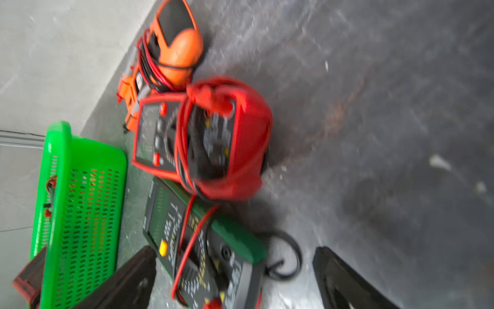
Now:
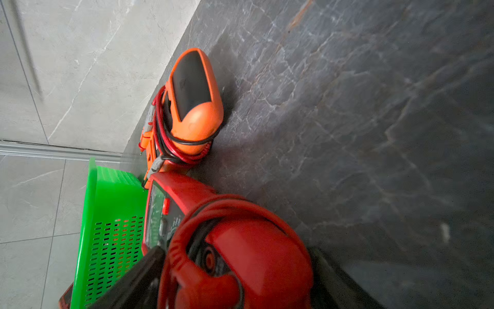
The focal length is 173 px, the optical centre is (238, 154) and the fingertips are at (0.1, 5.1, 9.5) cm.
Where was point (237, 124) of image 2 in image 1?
[213, 57]
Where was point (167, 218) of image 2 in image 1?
[164, 119]
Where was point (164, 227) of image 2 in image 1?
[162, 126]
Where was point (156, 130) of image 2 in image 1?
[142, 65]
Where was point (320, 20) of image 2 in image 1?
out of view
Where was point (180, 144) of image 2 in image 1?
[168, 70]
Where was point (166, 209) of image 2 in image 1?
[164, 110]
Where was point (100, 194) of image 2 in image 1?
[75, 144]
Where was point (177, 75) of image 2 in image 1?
[162, 14]
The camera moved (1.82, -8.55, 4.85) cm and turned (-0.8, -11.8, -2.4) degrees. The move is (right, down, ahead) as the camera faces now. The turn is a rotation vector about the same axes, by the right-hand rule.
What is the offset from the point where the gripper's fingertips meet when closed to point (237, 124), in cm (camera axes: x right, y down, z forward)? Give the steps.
Same point in image 1: (213, 57)
Lens distortion: small, but non-square pixels can throw off triangulation
Depth ~ 15.8 cm
Right of the camera ~ 0.0 cm
Down from the camera ~ -2.6 cm
Offset = (right, down, depth) - fingertips = (0.0, -2.6, 15.8) - (0.1, 5.1, 9.5) = (-0.1, -7.7, 6.3) cm
If I closed now, would that point be between the fingertips? no
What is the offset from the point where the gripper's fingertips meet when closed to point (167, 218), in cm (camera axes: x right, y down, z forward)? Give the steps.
Same point in image 1: (164, 119)
Lens distortion: small
Corrected for the turn = (164, 119) rotated by (0.8, 11.8, 2.4) degrees = (205, 117)
Parallax in y = 117 - 218 = -101 px
Pixels from centre = 117 - 154 = -37 px
Depth = (focal length * move down - pixels from centre * move ahead) / parallax = (173 * (-8.55) - (-37) * 4.85) / (-101) = (-1479.15 - (-179.45)) / (-101) = -1299.7 / (-101) = 12.9 cm
Right of the camera ~ -5.3 cm
Down from the camera ~ 4.4 cm
Offset = (right, down, depth) - fingertips = (-5.3, 4.4, 12.9) - (0.1, 5.1, 9.5) = (-5.4, -0.7, 3.4) cm
If I closed now, would that point be between the fingertips? no
